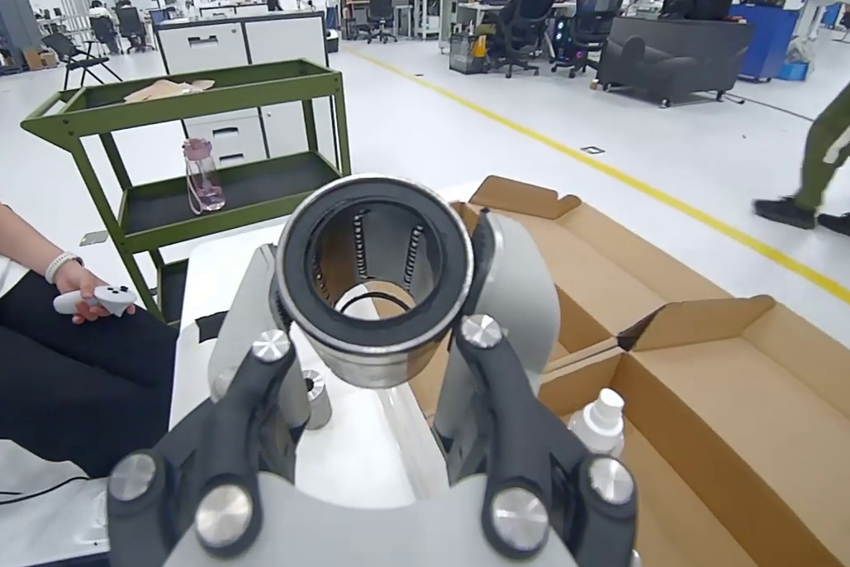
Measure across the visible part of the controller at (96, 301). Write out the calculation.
True size ≈ 12.9 cm
Opposite edges: (54, 301), (135, 301)
Size in the image = 135 - 54 = 81 px
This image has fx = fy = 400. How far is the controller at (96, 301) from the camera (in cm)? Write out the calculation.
Depth = focal length * true size / size in the image = 400 * 12.9 / 81 = 63.7 cm
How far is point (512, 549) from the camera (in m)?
0.053
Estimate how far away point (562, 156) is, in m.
2.389
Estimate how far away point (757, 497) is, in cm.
26.6
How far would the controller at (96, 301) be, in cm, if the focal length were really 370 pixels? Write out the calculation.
Depth = focal length * true size / size in the image = 370 * 12.9 / 81 = 58.9 cm
